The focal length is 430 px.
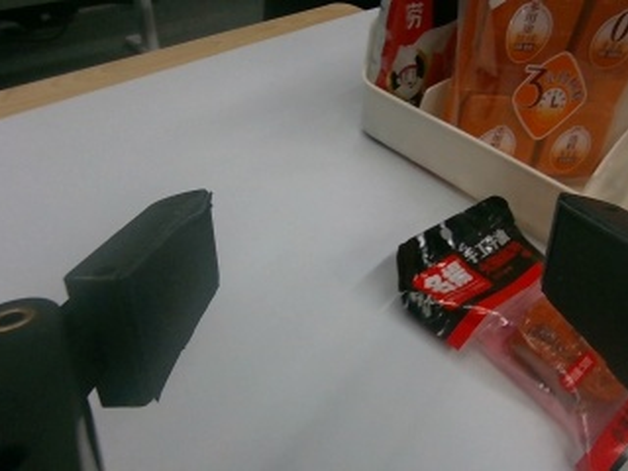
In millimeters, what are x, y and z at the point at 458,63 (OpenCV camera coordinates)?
(97, -115, 276)

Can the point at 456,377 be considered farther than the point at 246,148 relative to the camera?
No

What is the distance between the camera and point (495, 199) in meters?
0.283

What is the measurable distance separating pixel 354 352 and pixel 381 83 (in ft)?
0.676

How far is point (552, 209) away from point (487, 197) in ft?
0.138

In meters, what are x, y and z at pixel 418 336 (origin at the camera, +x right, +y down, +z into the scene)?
(0.059, 0.057, 0.234)

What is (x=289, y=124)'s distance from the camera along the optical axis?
36.9 cm

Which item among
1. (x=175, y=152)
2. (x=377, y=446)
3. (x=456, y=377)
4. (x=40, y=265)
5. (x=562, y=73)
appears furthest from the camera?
(x=175, y=152)

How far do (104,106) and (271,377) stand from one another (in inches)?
10.80

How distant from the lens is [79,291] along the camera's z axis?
0.213ft

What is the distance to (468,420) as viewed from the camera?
0.203 m

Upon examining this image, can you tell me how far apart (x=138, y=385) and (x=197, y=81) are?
38.3 centimetres

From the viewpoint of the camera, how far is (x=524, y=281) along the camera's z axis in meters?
0.248

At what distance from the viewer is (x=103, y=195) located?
0.291m

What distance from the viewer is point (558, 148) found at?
1.013 feet

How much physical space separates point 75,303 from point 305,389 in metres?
0.161

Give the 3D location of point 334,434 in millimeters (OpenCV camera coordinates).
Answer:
(10, 92, 196)

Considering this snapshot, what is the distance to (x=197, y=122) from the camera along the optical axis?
1.175ft

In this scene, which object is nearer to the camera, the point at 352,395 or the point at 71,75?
the point at 352,395

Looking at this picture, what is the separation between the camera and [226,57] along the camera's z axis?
17.52 inches

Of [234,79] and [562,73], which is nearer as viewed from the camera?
[562,73]

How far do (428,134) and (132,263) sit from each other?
279 millimetres

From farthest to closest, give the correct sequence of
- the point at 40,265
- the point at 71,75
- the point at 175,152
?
the point at 71,75, the point at 175,152, the point at 40,265
